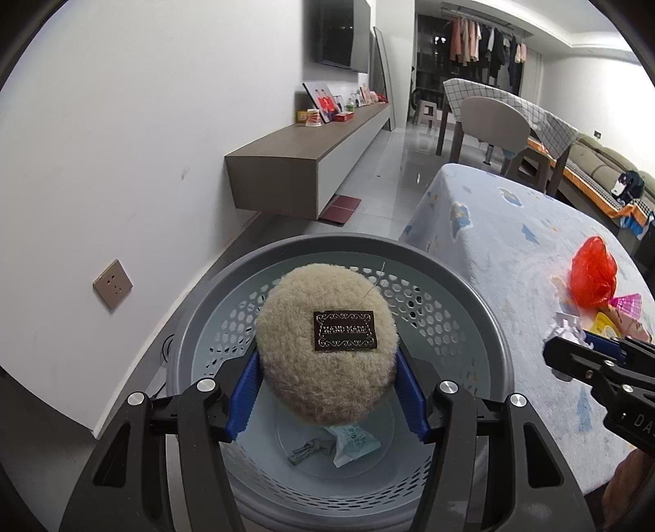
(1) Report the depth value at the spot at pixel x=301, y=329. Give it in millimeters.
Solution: I'd estimate 95 mm.
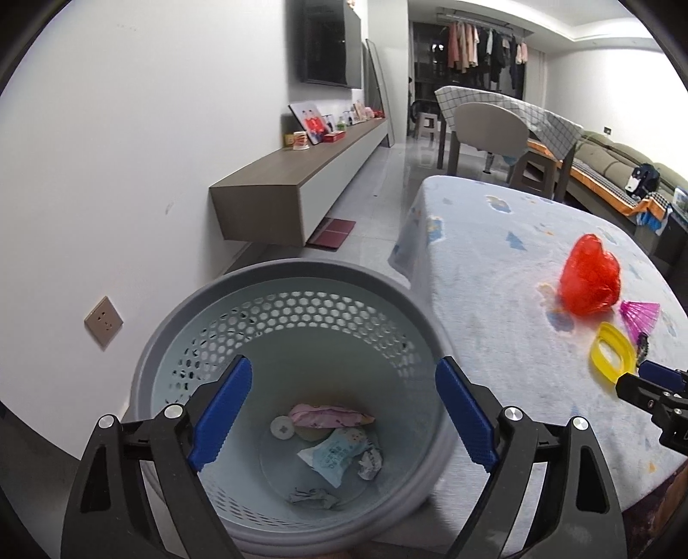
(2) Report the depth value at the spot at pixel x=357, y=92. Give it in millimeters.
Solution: I'd estimate 2259 mm.
